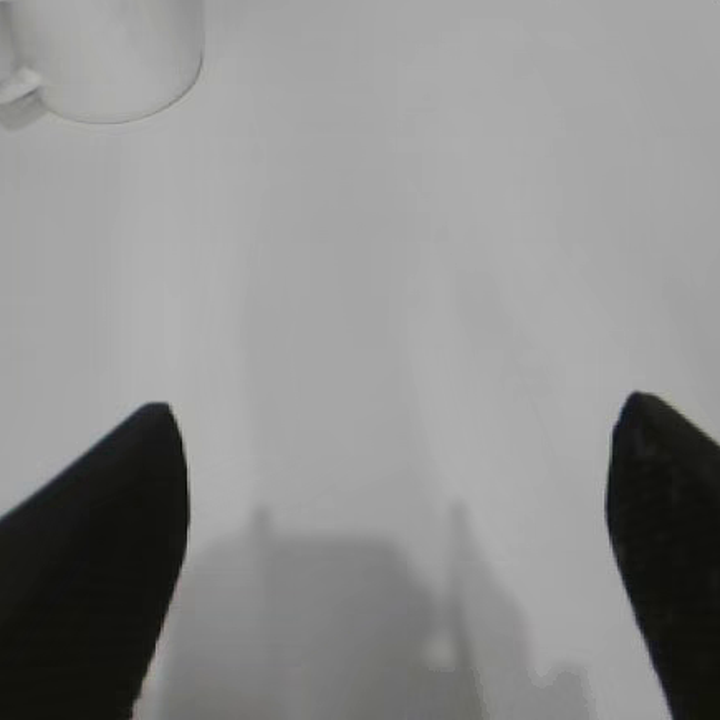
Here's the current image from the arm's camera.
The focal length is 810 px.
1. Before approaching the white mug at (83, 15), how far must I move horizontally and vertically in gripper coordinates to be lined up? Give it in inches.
left 5.3 in, then up 1.4 in
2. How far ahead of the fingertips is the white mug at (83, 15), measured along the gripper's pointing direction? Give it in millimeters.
approx. 281 mm
